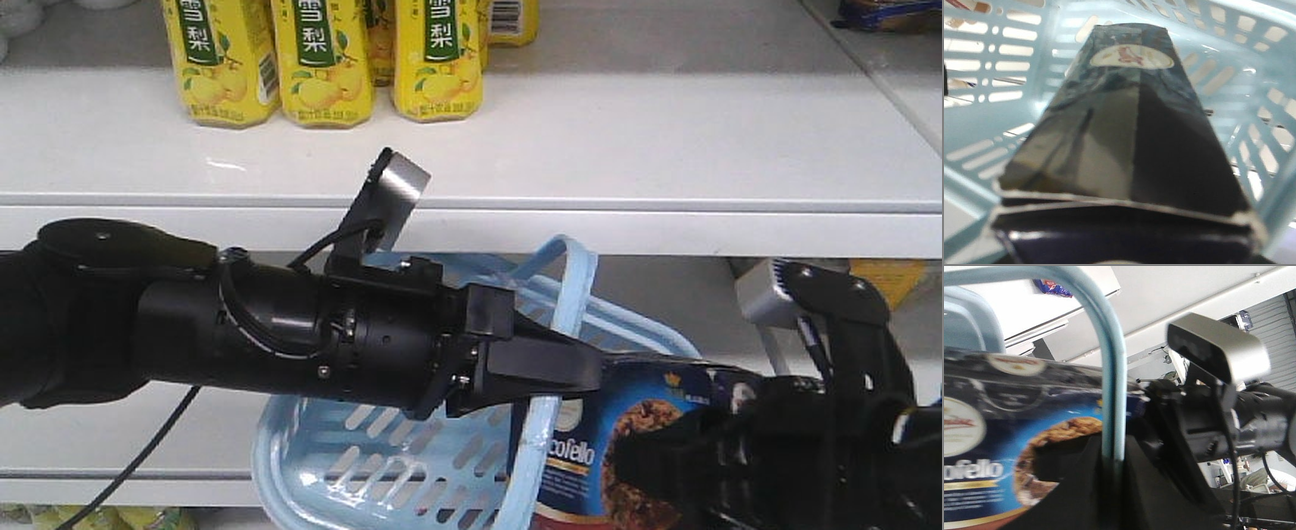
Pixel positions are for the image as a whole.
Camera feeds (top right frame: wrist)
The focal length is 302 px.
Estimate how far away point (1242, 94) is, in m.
0.264
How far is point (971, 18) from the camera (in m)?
0.241
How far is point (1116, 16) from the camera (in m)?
0.296
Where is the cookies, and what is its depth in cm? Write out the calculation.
Pixel: (1125, 130)
Edges: (998, 239), (1214, 132)
Size in pixels = sqrt((1214 - 998)^2 + (239 - 132)^2) = 241 px
Physical size ≈ 6.0 cm
Distance = focal length * physical size / size in pixels = 302 * 6.0 / 241 = 7.5 cm
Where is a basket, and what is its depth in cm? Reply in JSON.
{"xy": [984, 94], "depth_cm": 28.1}
